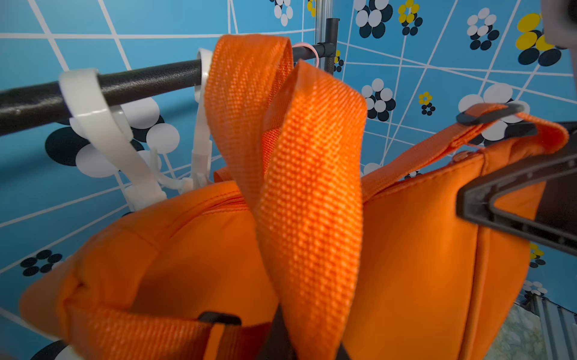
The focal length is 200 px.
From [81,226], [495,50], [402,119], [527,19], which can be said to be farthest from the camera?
[402,119]

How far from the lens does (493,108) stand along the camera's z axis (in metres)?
0.102

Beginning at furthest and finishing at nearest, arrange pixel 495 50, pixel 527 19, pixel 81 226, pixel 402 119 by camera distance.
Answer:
1. pixel 402 119
2. pixel 495 50
3. pixel 527 19
4. pixel 81 226

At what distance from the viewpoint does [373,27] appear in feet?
1.780

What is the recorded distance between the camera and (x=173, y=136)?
0.397m

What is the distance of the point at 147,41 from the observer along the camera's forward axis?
0.317 metres

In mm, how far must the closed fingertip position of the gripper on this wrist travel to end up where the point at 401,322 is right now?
59

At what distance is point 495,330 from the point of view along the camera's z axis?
0.103 meters

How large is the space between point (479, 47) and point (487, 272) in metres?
0.541

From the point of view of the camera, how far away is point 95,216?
1.103 feet

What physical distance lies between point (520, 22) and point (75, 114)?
655 mm

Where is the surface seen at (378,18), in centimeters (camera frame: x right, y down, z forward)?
(20.9, -36.9, 52.7)

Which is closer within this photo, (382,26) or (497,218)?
(497,218)

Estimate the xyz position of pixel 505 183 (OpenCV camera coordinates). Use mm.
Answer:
(95, 6, 93)

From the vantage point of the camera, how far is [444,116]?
531mm

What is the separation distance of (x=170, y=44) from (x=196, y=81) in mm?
275

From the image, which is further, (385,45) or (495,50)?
(385,45)

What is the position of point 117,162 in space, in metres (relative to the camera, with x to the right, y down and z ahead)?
(-0.109, -0.004, 0.122)

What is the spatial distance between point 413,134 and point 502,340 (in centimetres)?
52.3

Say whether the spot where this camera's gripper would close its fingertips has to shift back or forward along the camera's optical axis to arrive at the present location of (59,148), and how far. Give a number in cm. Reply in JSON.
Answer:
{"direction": "forward", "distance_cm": 18.6}

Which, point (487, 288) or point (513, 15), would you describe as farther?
point (513, 15)

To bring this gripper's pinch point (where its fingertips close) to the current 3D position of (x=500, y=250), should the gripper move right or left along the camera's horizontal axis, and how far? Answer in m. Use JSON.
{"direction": "right", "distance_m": 0.095}

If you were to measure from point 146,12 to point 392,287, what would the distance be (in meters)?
0.443

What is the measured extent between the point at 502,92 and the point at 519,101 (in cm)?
3.6

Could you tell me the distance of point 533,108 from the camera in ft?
1.389

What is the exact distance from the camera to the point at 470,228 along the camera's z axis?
0.096m

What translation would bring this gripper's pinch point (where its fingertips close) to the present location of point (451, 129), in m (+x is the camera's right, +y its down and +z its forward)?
(0.085, -0.071, 0.017)
